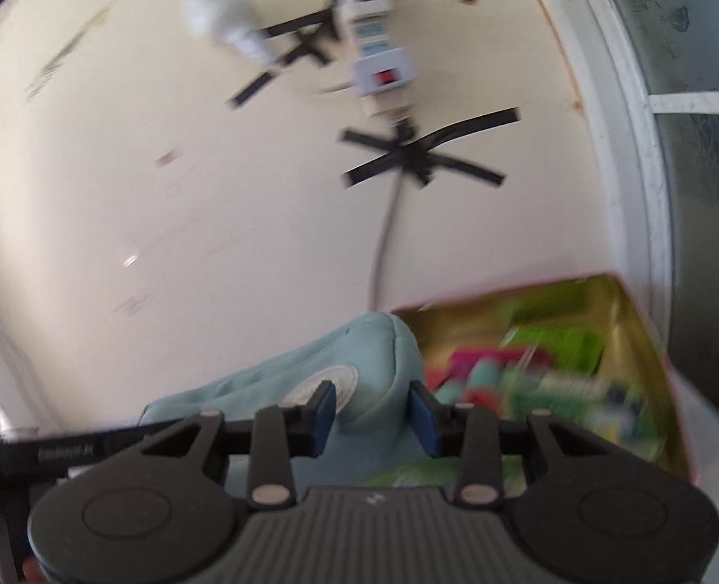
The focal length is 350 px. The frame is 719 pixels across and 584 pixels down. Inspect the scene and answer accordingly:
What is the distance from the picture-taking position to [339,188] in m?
0.430

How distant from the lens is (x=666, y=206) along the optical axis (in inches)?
12.27

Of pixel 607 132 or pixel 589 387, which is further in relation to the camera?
pixel 607 132

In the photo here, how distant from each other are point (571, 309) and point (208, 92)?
54.4 cm

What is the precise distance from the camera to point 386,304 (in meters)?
0.480

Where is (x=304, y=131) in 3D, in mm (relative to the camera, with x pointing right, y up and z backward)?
(-70, 202, -407)

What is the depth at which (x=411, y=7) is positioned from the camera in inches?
13.29

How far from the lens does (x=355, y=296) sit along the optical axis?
18.86 inches

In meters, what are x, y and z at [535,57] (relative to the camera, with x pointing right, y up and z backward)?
(0.226, 0.313, -0.346)

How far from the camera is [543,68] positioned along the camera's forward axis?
35.0 cm

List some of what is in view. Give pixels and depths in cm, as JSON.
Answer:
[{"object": "pink box", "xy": [649, 361], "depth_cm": 21.6}]

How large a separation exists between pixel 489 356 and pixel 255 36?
1.373 ft

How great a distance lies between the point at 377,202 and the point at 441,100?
0.512ft

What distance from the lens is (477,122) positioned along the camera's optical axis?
38.8cm

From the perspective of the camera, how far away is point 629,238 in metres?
0.379

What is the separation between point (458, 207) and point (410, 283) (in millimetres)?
120

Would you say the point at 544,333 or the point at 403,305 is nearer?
the point at 544,333
